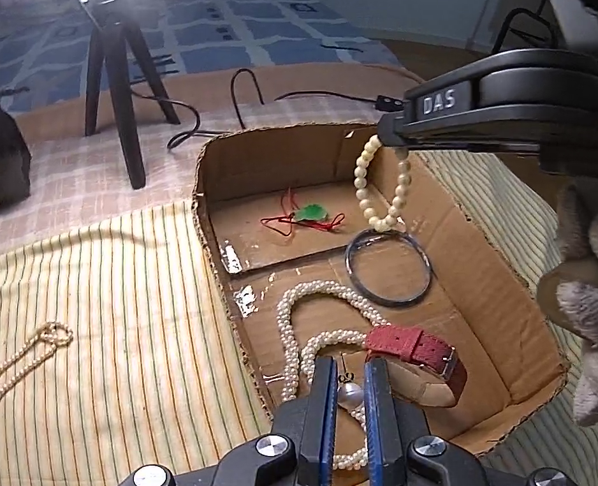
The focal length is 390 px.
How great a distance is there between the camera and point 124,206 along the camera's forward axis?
1.067 feet

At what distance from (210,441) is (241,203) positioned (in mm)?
190

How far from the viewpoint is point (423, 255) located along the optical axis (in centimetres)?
30.5

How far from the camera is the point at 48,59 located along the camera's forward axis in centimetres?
57.6

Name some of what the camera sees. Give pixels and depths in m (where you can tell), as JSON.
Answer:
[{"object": "cardboard box", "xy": [500, 275], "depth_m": 0.239}, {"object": "pale bead bracelet", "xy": [383, 185]}, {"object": "coiled pearl strand", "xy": [287, 319]}, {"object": "striped yellow sheet", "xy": [104, 275], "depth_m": 0.271}, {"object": "small pearl earring", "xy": [350, 393], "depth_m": 0.223}, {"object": "red-strapped watch", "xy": [414, 356], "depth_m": 0.185}]

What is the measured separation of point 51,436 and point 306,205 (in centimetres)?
26.4

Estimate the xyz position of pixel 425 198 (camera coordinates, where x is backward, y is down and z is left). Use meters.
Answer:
(-0.301, -0.037, -0.100)

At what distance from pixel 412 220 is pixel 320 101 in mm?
233

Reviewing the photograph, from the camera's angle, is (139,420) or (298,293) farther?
(298,293)

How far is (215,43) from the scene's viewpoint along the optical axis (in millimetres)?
641

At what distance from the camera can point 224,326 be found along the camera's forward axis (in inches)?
10.07

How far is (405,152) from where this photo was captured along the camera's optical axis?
21.9 centimetres

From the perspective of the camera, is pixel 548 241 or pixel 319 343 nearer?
pixel 319 343

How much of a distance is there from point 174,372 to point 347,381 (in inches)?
4.32

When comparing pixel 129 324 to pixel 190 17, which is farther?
pixel 190 17

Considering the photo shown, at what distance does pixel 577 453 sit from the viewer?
0.20m

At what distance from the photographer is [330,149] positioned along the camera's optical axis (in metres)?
0.33

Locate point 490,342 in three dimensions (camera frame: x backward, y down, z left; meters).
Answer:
(-0.250, 0.070, -0.135)
